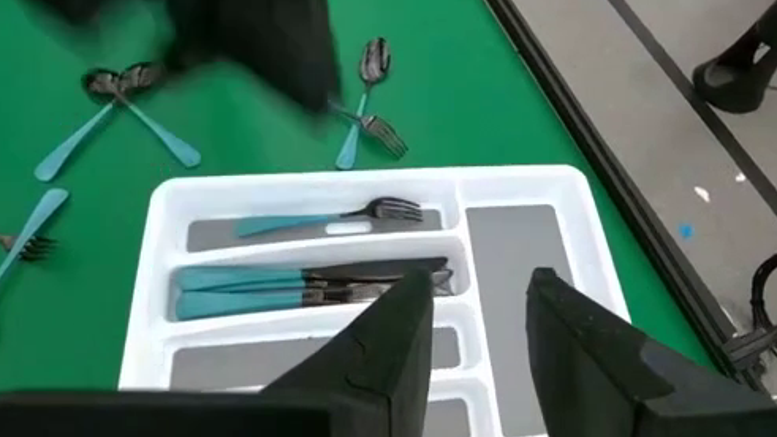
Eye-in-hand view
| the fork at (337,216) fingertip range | 37.6 centimeters |
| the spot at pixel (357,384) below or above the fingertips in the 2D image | below |
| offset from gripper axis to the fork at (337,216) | 9.7 centimeters to the left and 12.7 centimeters down |
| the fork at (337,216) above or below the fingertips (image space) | above |
